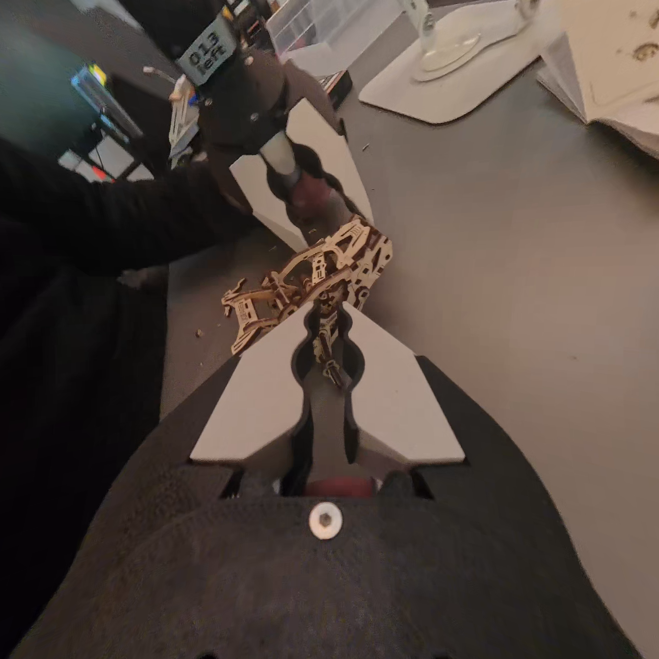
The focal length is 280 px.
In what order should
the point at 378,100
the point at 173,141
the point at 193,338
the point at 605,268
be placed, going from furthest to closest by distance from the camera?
the point at 173,141, the point at 378,100, the point at 193,338, the point at 605,268

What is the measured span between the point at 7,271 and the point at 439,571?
1.181 ft

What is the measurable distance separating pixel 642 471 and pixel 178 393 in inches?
12.68

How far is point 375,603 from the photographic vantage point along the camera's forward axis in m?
0.041

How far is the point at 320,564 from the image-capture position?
0.145 feet

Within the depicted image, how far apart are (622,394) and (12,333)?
38.6 centimetres

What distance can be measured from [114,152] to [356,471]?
4.283 m

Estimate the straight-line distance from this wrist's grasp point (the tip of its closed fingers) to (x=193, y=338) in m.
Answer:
0.228

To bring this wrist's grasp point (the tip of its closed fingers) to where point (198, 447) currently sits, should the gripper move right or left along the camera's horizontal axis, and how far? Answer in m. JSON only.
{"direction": "left", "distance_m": 0.031}

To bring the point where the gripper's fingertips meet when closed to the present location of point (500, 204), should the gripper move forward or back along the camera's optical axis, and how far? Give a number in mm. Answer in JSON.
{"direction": "forward", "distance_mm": 42}

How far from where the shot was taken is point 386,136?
12.44 inches

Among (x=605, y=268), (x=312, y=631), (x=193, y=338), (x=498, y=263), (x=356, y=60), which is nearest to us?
(x=312, y=631)

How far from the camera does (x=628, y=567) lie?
3.80 inches

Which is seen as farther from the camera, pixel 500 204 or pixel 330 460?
pixel 500 204

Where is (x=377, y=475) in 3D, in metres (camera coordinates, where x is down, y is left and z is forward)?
(0.039, -0.013, 0.073)

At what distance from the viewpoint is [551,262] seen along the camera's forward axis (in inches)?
6.25

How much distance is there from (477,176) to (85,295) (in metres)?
0.386

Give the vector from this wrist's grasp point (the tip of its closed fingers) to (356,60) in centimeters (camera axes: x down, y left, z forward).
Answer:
(-45.9, -4.6, 33.5)

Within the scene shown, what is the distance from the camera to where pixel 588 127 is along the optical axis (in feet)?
0.618

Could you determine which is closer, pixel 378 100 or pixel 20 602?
pixel 20 602

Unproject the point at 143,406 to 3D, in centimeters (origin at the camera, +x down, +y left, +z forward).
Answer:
(7.7, 18.7, 27.8)

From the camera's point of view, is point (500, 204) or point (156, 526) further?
point (500, 204)

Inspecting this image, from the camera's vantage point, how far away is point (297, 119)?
192 millimetres

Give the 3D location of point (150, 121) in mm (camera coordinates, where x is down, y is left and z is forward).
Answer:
(-1119, 962, 1486)

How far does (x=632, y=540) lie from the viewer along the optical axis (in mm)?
99

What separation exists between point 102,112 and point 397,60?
6.113 feet

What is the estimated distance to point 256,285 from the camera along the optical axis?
306 mm
